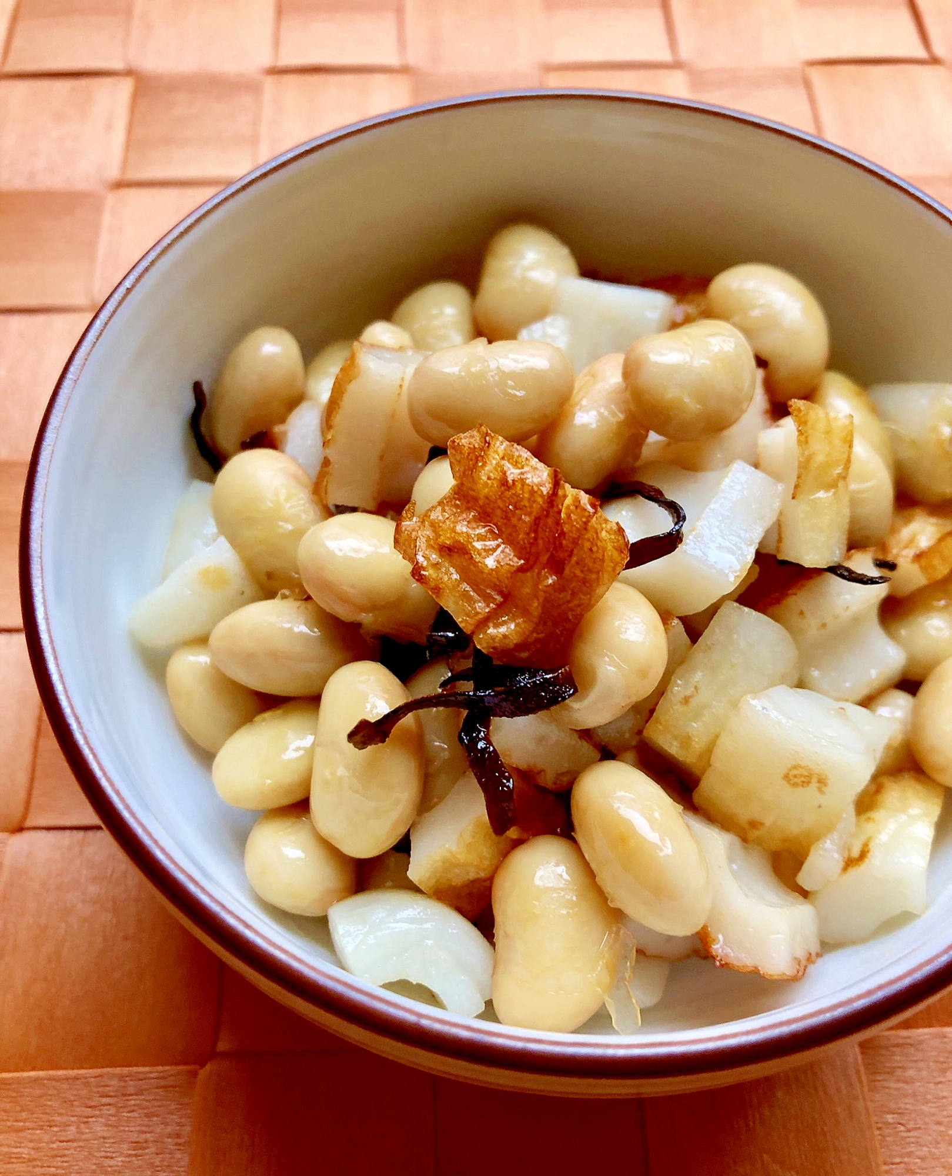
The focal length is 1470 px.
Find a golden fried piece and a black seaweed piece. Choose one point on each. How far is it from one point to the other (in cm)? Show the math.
Golden fried piece: pixel (513, 550), depth ≈ 13.9 cm
Black seaweed piece: pixel (485, 698), depth ≈ 13.8 cm
Difference in the image plane ≈ 1.4 cm
Depth difference = 13.9 - 13.8 = 0.1 cm
Distance = √(difference in the image plane² + depth difference²) = √(1.4² + 0.1²) = 1.4 cm
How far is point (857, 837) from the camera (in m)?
0.146
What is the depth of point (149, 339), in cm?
16.6
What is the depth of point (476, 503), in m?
0.139
